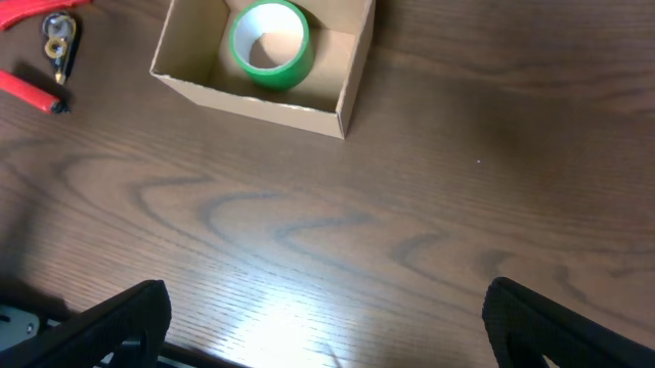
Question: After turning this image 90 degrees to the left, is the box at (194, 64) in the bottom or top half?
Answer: bottom

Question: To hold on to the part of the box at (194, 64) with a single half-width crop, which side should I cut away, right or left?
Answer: right

